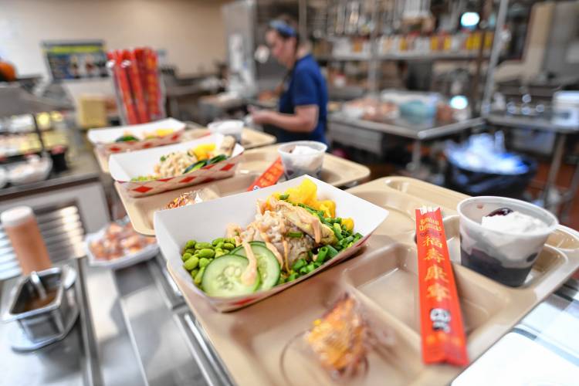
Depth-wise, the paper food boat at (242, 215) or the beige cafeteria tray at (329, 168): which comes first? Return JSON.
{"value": "paper food boat"}
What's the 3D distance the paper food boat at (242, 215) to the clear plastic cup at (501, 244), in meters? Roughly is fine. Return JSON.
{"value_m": 0.20}
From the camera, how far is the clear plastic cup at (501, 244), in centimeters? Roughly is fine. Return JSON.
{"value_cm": 28}
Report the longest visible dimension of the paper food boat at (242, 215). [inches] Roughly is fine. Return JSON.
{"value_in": 7}
